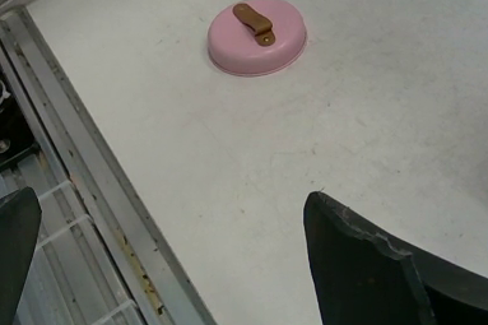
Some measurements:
The fingertips would draw level with the pink lid near x=235, y=50 after a forward move of 33.1 cm.
Horizontally, the pink lid near x=235, y=50 is offset from the gripper to the right.
